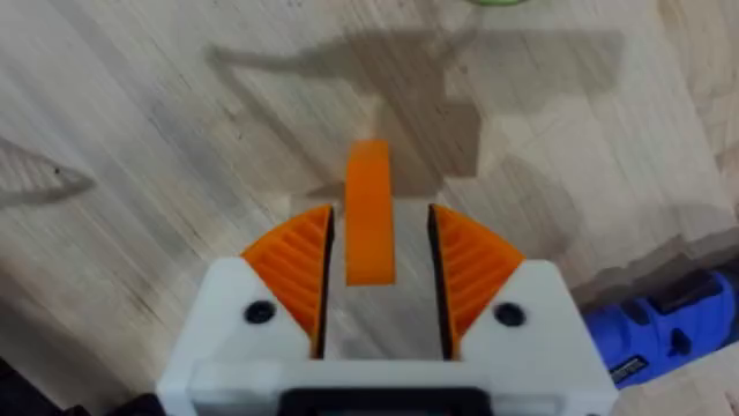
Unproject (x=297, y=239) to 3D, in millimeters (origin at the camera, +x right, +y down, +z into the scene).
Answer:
(-31, 15, 172)

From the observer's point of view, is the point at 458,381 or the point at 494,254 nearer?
the point at 458,381

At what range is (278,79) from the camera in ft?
0.73

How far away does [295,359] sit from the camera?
0.12 m

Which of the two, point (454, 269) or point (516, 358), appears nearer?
point (516, 358)

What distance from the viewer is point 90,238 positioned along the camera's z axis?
10.07 inches

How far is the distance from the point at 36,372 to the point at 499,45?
36.5 centimetres

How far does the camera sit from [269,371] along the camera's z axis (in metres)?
0.12

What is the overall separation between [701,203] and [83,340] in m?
0.40

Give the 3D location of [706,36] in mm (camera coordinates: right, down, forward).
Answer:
(168, -84, 214)

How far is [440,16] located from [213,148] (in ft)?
0.46

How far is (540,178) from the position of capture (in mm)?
240

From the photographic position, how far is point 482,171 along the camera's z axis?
9.40 inches

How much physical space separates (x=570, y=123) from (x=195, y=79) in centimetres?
20.3

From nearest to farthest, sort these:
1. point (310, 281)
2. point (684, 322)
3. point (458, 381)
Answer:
point (458, 381) < point (310, 281) < point (684, 322)

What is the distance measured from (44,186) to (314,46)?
0.18 metres

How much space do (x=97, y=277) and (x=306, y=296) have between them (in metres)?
0.19

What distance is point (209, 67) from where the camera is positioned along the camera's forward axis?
22.2 cm

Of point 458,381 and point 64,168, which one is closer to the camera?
point 458,381

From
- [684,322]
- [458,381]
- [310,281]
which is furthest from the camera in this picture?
[684,322]

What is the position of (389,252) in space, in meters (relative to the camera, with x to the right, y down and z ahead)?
(0.007, 0.022, 0.183)

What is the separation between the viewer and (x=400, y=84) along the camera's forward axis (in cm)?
22.4

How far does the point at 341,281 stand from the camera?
0.26 m
